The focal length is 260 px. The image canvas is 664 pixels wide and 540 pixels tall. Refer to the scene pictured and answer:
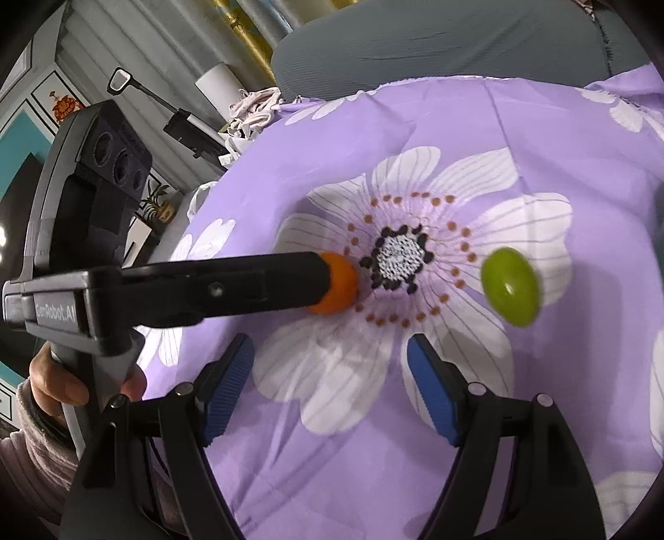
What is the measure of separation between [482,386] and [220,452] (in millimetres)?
170

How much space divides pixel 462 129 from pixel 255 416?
313mm

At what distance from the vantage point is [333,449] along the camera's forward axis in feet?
0.406

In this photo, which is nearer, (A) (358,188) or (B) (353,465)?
(B) (353,465)

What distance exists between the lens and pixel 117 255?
110 millimetres

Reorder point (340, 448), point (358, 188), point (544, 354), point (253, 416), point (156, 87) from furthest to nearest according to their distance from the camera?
point (156, 87), point (358, 188), point (253, 416), point (340, 448), point (544, 354)

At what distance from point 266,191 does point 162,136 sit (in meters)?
1.847

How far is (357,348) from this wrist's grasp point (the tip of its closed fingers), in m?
0.036

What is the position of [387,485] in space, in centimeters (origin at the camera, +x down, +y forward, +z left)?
(11.5, 9.9, -2.9)

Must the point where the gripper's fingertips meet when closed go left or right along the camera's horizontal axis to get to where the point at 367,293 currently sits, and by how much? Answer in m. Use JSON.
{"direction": "right", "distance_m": 0.023}

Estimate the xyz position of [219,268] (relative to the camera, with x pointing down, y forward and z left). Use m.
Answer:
(-0.001, 0.068, 0.033)

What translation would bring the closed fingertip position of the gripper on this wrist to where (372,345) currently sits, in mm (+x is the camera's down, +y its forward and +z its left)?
(10, 26, -24)

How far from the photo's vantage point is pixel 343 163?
0.272 m

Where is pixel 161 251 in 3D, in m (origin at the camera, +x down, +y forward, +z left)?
(-0.151, 1.595, 1.285)

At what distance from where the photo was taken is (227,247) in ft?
0.966

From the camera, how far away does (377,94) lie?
35.0 centimetres

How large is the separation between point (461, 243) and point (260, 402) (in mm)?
170

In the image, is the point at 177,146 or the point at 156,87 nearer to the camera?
the point at 156,87

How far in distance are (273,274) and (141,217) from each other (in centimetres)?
228.7

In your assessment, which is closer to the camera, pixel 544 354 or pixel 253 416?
pixel 544 354

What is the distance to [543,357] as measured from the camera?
98mm

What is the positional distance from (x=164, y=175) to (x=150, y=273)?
246.2 cm

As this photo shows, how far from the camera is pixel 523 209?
0.121 metres

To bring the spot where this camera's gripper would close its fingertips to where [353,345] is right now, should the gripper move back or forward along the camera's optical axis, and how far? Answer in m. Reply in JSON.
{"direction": "forward", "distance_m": 0.032}

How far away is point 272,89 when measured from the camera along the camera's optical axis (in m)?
0.604

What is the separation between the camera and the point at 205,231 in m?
0.354

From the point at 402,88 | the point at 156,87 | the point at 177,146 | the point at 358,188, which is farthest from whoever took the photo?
the point at 177,146
